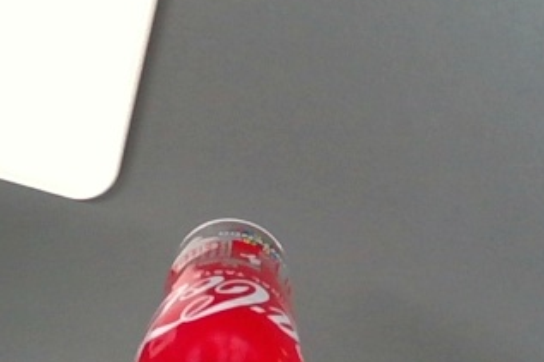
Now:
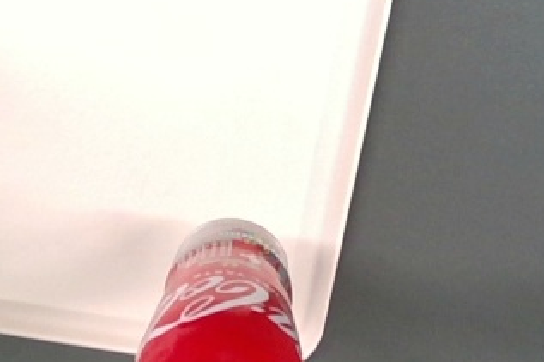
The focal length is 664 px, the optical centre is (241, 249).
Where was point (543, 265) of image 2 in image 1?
[281, 145]
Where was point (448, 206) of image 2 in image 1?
[213, 93]
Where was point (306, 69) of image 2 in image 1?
out of view
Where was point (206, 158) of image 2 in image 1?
[43, 38]
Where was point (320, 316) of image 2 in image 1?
[116, 163]
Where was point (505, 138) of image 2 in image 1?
[254, 47]
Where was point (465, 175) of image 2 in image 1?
[226, 71]
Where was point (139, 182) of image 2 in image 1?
out of view
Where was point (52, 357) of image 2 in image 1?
out of view
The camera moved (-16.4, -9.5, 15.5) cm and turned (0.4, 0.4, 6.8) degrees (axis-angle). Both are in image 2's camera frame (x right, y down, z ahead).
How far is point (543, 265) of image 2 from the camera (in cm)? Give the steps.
Same point in image 1: (281, 145)
Lens distortion: small
With the camera's turn undone = (281, 145) rotated by (-0.4, -0.4, -6.8) degrees = (264, 146)
Shift in x = 264 - 543 = -279 px
Pixels from centre = 264 - 241 = 23 px
Depth = (focal length * move right - pixels from centre * move ahead) / shift = (664 * (-16.4) - 23 * 15.5) / (-279) = (-10889.6 - 356.5) / (-279) = -11246.1 / (-279) = 40.3 cm
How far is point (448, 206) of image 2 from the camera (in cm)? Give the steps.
Same point in image 1: (213, 93)
Lens distortion: small
With the camera's turn undone = (213, 93) rotated by (-0.4, -0.4, -6.8) degrees = (190, 102)
Shift in x = 190 - 448 = -258 px
Pixels from centre = 190 - 241 = -51 px
Depth = (focal length * move right - pixels from centre * move ahead) / shift = (664 * (-16.4) - (-51) * 15.5) / (-258) = (-10889.6 - (-790.5)) / (-258) = -10099.1 / (-258) = 39.1 cm
